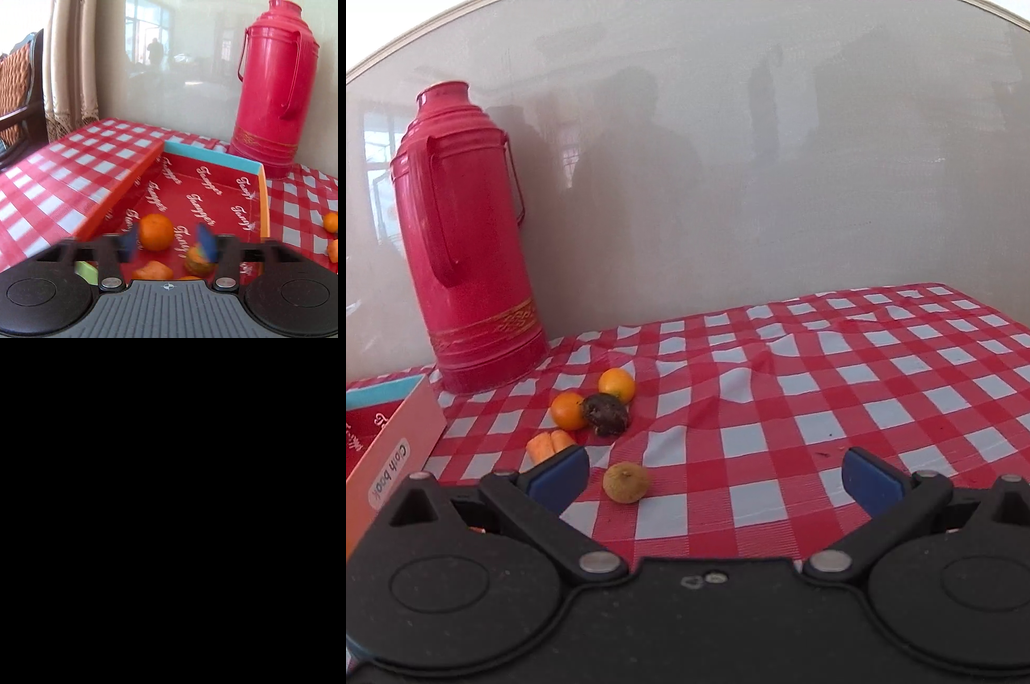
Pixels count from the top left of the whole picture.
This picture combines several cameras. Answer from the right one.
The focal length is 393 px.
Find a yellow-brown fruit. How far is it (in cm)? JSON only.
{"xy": [627, 481], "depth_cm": 21.3}
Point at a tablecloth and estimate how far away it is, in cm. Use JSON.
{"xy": [911, 390], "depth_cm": 29.5}
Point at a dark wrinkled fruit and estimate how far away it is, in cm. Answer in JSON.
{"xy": [606, 414], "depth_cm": 27.9}
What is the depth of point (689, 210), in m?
0.48
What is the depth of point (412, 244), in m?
0.31
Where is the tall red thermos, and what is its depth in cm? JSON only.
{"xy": [469, 247], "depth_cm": 32.9}
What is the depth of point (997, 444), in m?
0.21
